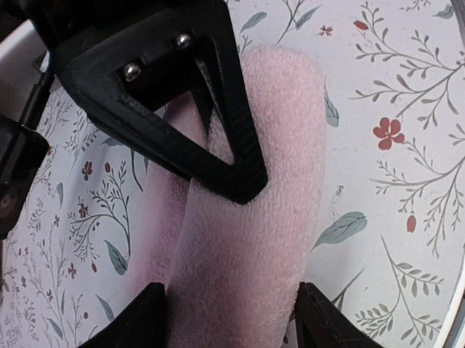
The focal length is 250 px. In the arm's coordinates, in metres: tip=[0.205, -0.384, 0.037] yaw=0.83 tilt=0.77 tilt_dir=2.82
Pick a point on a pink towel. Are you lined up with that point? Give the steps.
Pink towel: at (228, 260)
Going straight down, the gripper lands at: (231, 295)
Gap right in the picture ≈ 0.001 m
Gap up in the picture ≈ 0.016 m
Picture right, in the arm's axes = (cos(yaw), sin(yaw)) = (cos(0.83), sin(0.83)) = (0.675, 0.738)
Picture up, in the arm's axes = (-sin(yaw), cos(yaw)) = (-0.738, 0.675)
Move = gap right · picture right + gap up · picture up = 0.001 · (0.675, 0.738) + 0.016 · (-0.738, 0.675) = (-0.011, 0.012) m
Target = tip + move = (0.205, -0.384) + (-0.011, 0.012) = (0.194, -0.372) m
Distance to move = √((-0.011)² + 0.012²) = 0.016 m
Lined up (within 0.02 m)? 0.016 < 0.02, so yes
